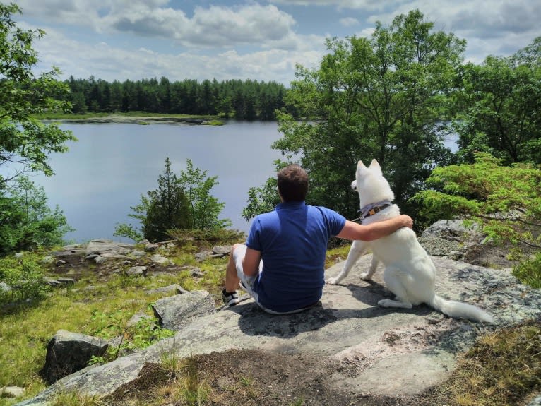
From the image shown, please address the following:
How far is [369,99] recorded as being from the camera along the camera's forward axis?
1859cm

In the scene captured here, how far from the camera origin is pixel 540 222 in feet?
16.5

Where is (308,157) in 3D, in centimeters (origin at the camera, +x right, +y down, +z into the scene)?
(215, -257, 2030)

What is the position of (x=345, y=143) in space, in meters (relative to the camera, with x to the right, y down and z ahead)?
(3.99, -3.18, 19.14)

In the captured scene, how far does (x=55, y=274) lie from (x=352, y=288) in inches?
380

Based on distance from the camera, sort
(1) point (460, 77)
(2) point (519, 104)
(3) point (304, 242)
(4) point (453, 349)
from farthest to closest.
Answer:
(1) point (460, 77) → (2) point (519, 104) → (3) point (304, 242) → (4) point (453, 349)

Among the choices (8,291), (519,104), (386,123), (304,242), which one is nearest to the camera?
(304,242)

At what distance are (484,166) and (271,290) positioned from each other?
3.28 meters

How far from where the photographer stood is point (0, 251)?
1155 cm

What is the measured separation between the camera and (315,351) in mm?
3027

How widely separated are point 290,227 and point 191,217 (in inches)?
618

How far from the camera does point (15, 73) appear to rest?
9062mm

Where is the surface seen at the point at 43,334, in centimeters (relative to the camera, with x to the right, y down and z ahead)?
(-417, 241, 656)

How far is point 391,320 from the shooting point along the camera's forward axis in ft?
11.4

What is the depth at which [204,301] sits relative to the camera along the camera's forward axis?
234 inches

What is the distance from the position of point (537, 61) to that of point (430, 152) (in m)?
5.73

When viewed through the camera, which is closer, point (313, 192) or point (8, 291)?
point (8, 291)

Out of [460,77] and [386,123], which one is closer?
[460,77]

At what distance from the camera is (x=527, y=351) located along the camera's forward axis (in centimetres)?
279

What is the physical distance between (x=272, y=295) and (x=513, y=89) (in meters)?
12.4

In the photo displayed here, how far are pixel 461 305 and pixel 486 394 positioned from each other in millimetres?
1019

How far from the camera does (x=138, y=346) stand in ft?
13.8
